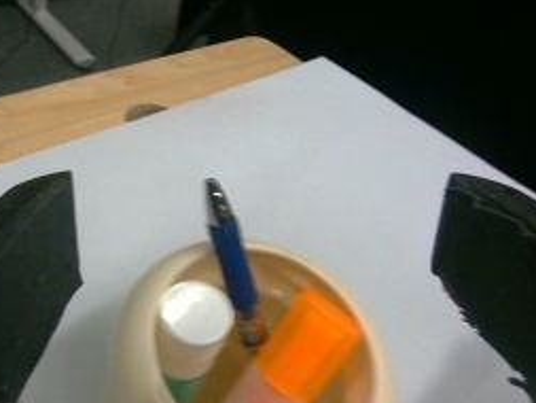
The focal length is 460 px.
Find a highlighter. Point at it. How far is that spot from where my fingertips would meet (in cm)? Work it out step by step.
Where the fingertips would meet: at (253, 213), depth ≈ 11.4 cm
Highlighter: at (314, 338), depth ≈ 15.8 cm
Ahead = object depth - fingertip depth = 15.8 - 11.4 = 4.4 cm
Right of the fingertips ≈ 2.5 cm
Down from the fingertips ≈ 4.6 cm
Distance = √(ahead² + right² + down²) = √(4.4² + 2.5² + 4.6²) = 6.8 cm
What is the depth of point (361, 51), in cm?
123.1
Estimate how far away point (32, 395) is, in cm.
21.8
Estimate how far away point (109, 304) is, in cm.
26.1
